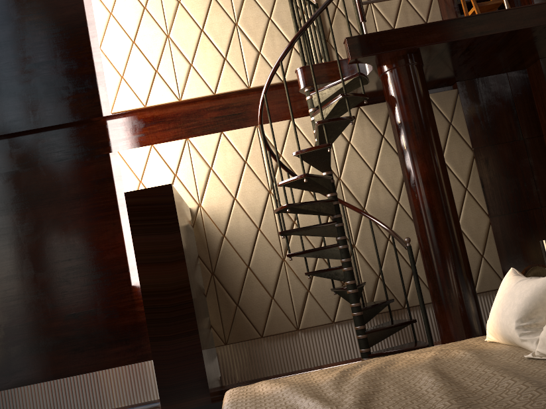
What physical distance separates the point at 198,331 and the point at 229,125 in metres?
2.13

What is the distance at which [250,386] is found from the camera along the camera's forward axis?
2646mm

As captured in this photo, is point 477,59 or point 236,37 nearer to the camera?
point 477,59

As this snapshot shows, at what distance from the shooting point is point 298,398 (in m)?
2.15

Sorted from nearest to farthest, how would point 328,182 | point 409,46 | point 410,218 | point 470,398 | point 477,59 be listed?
1. point 470,398
2. point 409,46
3. point 328,182
4. point 477,59
5. point 410,218

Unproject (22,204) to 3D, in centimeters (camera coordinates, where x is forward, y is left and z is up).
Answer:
(490, 210, 0)

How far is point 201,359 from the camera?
3589mm

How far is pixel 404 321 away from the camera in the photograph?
4.44 metres

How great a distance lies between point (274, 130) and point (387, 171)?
103 cm

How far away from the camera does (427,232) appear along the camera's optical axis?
161 inches

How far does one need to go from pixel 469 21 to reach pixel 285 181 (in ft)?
5.58

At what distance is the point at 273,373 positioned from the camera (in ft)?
15.8

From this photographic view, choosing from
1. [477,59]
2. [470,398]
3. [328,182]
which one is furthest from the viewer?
[477,59]

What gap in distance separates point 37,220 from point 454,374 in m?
3.87

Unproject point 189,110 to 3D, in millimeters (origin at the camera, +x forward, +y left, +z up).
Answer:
(5145, 729, 827)

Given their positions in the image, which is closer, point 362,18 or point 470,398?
point 470,398

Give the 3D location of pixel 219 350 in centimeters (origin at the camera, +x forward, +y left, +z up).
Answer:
(481, 44, -120)

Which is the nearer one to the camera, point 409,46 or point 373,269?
point 409,46

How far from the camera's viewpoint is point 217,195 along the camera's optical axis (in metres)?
4.96

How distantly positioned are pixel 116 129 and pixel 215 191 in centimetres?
104

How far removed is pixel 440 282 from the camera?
4.04 metres

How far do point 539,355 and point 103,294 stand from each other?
3638 mm

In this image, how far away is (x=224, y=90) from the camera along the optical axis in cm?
508
